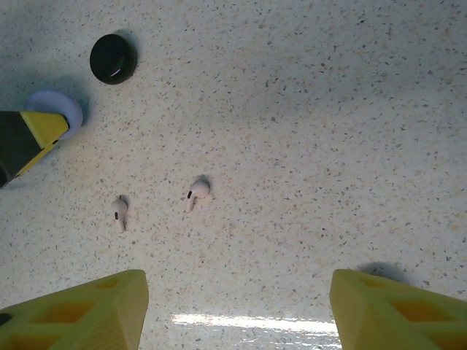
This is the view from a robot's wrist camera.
To decrease the distance from the black case @ (x=113, y=58), which vertical direction in the image should the gripper take? Up
Out of reach or not: with a 0.6 metres straight-line reach from the fingertips, is the lilac case @ (x=55, y=108) out of reach? Reply YES or NO. NO
In this wrist camera shot, should the black case @ (x=113, y=58) be moved to the right or to the left to line up with the gripper? Right
